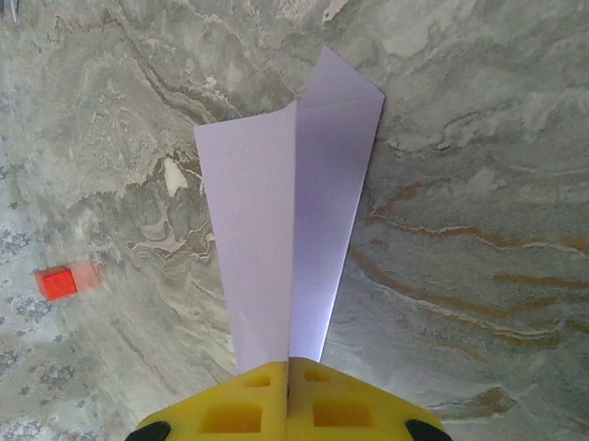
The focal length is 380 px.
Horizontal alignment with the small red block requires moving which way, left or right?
Left.

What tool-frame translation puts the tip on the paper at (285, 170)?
Left 0.000 m; up 0.043 m; forward 0.035 m.

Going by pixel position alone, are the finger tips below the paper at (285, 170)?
Yes.

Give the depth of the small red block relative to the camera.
0.435 m.

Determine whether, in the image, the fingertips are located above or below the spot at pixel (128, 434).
Above.

